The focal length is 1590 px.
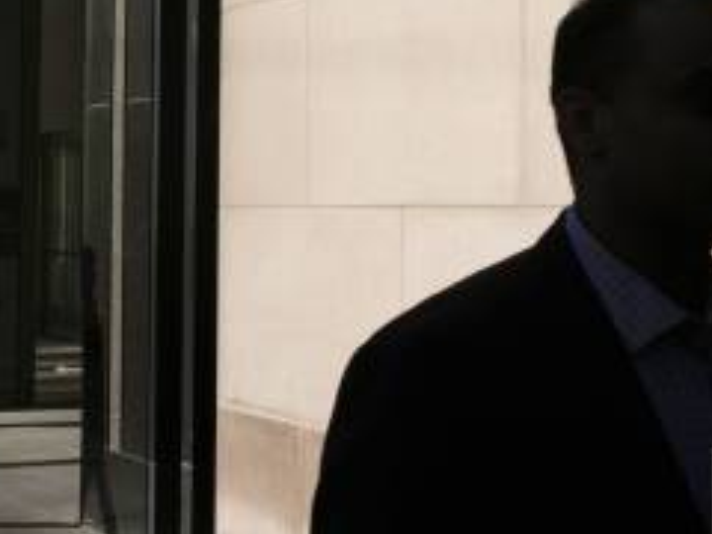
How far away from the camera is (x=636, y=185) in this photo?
2241 mm

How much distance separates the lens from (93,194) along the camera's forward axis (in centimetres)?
1111

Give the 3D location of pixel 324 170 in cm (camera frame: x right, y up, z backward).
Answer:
(-15, 50, -833)

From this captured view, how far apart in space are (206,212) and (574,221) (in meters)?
7.54

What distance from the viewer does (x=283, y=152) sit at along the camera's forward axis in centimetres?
876

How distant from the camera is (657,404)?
218 cm

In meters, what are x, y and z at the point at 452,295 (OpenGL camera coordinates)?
(0.13, -0.04, -2.19)

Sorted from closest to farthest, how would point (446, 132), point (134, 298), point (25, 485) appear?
point (446, 132)
point (134, 298)
point (25, 485)

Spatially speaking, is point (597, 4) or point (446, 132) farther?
point (446, 132)

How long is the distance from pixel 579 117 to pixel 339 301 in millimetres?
5846

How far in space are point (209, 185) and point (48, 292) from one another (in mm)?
20556

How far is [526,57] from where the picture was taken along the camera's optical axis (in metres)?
6.75

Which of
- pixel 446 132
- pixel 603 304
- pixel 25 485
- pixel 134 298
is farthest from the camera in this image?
pixel 25 485

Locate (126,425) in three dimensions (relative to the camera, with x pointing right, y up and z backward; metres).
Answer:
(-1.44, -1.01, -10.29)

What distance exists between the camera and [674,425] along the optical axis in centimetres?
217

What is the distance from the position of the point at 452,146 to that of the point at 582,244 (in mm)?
4973

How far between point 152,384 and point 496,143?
3.73 m

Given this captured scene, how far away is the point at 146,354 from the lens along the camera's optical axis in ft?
32.9

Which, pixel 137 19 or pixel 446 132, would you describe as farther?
pixel 137 19

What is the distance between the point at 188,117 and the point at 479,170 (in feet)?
10.8

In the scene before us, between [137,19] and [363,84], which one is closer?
[363,84]

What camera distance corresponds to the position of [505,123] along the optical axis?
270 inches

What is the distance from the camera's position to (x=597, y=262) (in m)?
2.25
